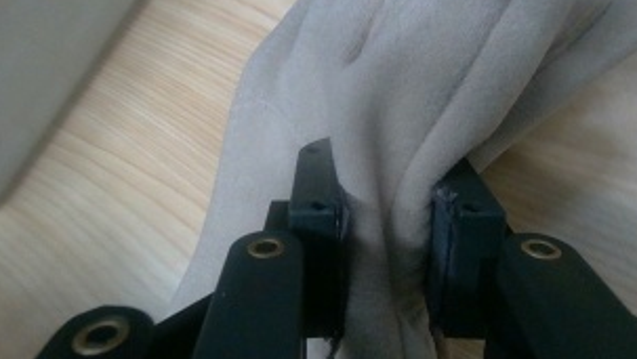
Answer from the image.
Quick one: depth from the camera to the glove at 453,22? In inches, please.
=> approx. 3.3 in
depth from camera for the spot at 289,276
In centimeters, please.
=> approx. 6.6 cm
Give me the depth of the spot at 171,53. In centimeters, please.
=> approx. 22.2 cm
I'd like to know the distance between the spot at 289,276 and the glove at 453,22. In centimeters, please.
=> approx. 5.6 cm
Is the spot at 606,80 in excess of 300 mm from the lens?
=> no
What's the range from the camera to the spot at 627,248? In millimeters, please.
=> approx. 123 mm
